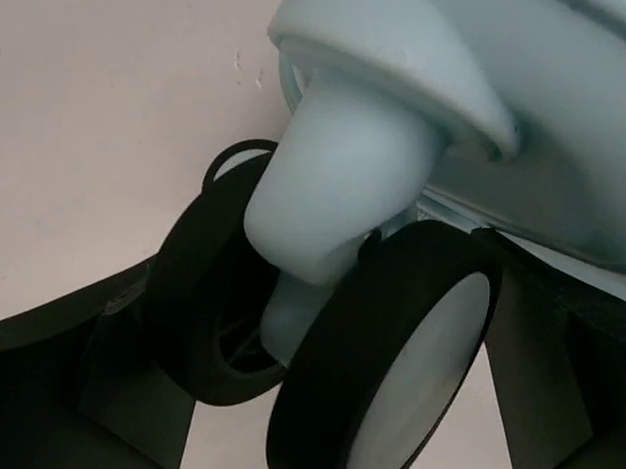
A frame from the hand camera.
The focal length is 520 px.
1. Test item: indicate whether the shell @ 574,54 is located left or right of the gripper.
Right.
